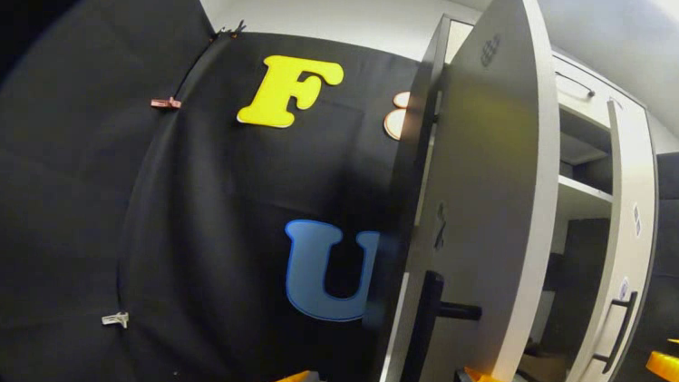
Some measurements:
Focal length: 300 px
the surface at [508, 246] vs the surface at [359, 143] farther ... surface at [359, 143]
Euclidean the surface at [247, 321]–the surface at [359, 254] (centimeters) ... 42.5
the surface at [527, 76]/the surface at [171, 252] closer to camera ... surface at [527, 76]
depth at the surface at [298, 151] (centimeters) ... 87.9
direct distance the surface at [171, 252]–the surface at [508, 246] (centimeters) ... 87.1
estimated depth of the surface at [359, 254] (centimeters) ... 85.3
